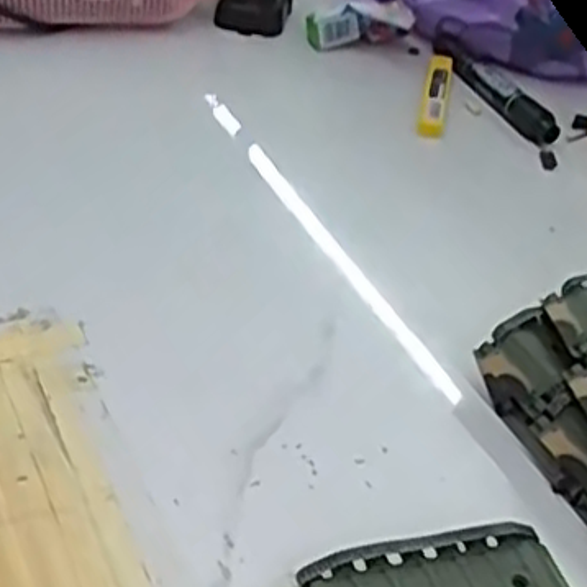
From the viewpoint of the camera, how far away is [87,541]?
0.325 metres

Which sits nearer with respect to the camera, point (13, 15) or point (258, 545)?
point (258, 545)

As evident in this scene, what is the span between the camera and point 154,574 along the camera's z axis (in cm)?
32.2

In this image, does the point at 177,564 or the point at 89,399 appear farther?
the point at 89,399

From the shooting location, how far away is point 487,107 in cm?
66.1

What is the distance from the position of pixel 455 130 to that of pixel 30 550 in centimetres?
40.9

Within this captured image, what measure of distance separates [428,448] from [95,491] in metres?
0.139

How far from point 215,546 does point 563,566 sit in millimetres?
130

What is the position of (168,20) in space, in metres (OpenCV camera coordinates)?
(-0.090, -0.194, 0.684)

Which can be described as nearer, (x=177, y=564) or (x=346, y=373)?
(x=177, y=564)

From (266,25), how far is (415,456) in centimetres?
41.6

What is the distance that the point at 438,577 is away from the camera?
326 mm

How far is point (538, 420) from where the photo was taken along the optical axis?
388 mm

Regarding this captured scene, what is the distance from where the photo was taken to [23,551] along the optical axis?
1.034ft

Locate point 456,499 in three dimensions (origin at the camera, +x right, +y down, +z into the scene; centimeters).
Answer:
(6.5, 8.2, 37.7)

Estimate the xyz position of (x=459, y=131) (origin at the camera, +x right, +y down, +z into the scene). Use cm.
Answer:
(10.6, -10.3, 61.9)

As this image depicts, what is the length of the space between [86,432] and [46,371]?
0.134ft

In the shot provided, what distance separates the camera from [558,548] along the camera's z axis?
359mm

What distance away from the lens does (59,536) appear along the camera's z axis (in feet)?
1.062

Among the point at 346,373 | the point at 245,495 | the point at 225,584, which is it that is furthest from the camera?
the point at 346,373

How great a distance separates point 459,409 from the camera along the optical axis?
0.416 m

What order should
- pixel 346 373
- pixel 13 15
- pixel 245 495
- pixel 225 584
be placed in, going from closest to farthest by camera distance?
pixel 225 584, pixel 245 495, pixel 346 373, pixel 13 15

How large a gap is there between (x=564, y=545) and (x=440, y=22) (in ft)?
1.483
